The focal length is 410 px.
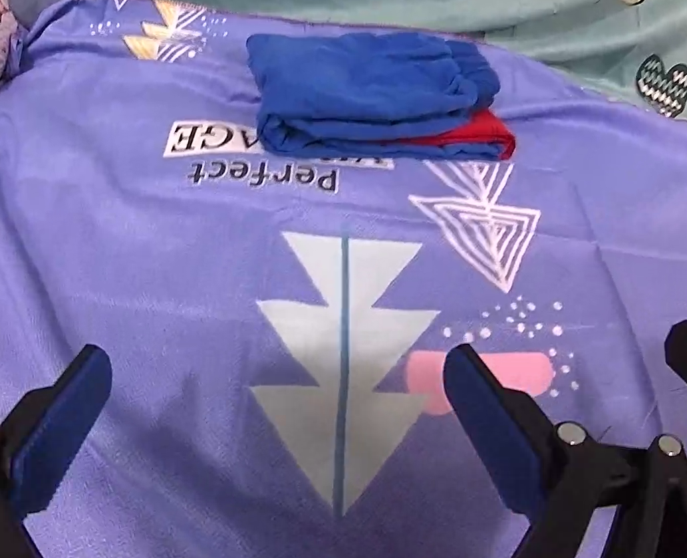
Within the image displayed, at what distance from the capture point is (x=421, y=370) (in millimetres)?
181

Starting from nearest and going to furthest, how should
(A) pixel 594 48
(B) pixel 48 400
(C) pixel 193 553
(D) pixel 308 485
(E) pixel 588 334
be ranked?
(B) pixel 48 400, (C) pixel 193 553, (D) pixel 308 485, (E) pixel 588 334, (A) pixel 594 48

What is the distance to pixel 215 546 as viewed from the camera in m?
0.12

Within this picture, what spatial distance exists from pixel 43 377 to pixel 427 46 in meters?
0.37

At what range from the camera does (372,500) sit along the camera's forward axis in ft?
0.45

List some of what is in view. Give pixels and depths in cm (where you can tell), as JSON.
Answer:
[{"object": "printed lilac-blue bed sheet", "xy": [116, 274], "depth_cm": 19.2}, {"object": "folded blue fabric pants", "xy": [368, 94]}, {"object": "folded red garment", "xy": [471, 131], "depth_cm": 28.8}]

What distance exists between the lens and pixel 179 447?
138mm

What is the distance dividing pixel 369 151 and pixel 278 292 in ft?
0.43

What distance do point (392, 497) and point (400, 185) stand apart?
0.19 meters

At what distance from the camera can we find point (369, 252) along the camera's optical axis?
22.9 centimetres

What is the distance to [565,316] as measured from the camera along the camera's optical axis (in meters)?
0.21

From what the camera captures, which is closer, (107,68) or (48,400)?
(48,400)

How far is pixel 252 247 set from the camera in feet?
0.72

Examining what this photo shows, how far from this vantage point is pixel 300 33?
41.3 cm

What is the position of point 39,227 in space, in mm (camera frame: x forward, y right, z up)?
(200, -186, 28)

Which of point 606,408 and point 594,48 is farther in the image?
point 594,48

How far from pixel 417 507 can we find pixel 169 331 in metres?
0.13

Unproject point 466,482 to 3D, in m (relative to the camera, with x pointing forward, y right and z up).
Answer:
(0.144, 0.051, -0.081)
